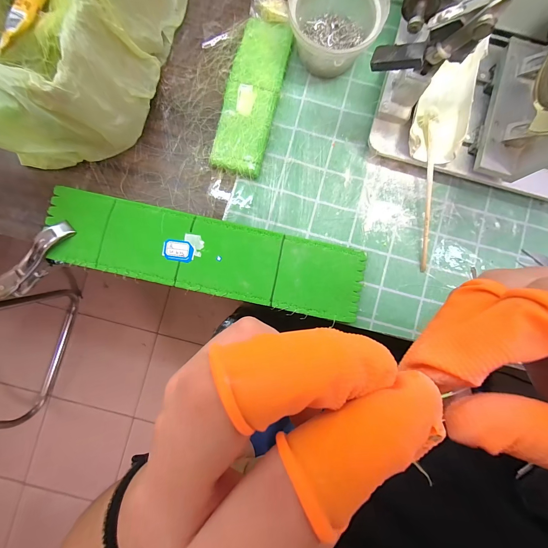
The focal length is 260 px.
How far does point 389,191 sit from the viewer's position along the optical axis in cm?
30.6

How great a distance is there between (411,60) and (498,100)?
0.436 feet

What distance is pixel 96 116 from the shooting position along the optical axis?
25.0cm

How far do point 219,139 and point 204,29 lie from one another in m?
0.149

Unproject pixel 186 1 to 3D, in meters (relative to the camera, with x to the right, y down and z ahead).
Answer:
(-0.106, -0.329, 0.318)

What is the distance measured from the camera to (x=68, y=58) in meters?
0.215

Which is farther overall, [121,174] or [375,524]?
[121,174]

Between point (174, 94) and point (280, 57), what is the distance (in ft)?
0.431

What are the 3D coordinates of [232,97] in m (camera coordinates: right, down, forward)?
(-0.047, -0.200, 0.298)

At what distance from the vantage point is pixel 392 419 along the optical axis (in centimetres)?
6.8

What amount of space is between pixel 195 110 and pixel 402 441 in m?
0.362

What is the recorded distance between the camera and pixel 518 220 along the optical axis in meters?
0.304

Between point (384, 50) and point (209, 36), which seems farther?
point (209, 36)

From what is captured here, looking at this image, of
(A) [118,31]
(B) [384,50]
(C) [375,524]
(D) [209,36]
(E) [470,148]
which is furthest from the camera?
(D) [209,36]

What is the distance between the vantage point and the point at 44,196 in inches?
12.02

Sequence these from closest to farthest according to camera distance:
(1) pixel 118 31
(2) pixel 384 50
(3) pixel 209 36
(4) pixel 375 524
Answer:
(4) pixel 375 524
(2) pixel 384 50
(1) pixel 118 31
(3) pixel 209 36

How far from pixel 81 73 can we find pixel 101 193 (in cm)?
11.5

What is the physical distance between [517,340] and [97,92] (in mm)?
335

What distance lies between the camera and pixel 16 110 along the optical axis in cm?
22.1

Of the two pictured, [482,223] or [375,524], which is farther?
[482,223]

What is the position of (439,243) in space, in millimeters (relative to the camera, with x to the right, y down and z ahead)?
(190, -35, 302)

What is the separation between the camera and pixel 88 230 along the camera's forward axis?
289 mm

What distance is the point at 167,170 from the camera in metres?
0.307
